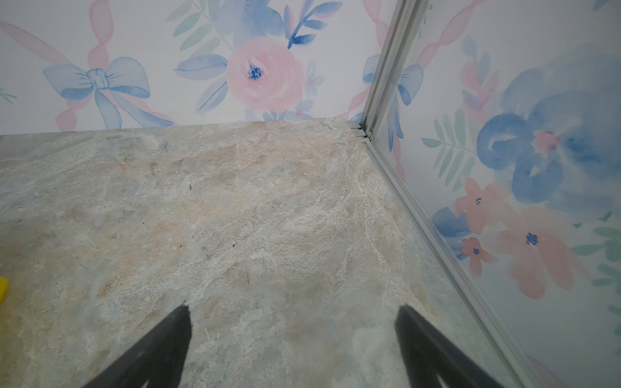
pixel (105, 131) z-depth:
39 cm
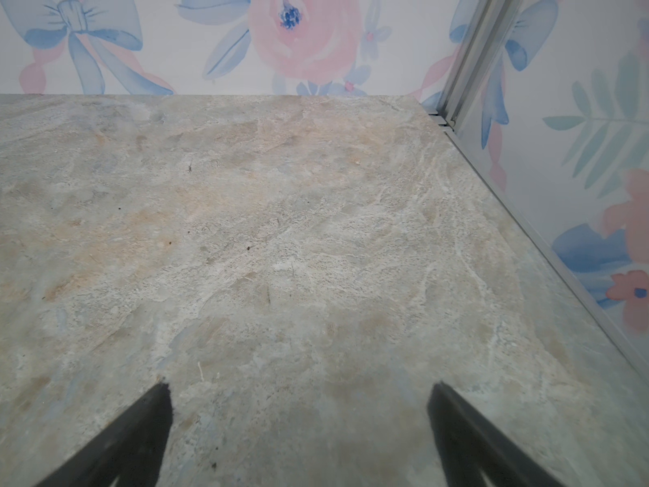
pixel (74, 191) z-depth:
23 cm
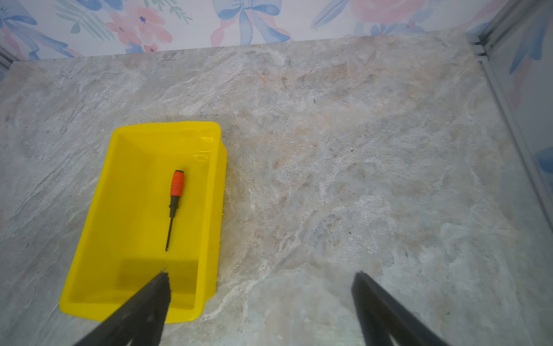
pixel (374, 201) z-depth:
31 cm
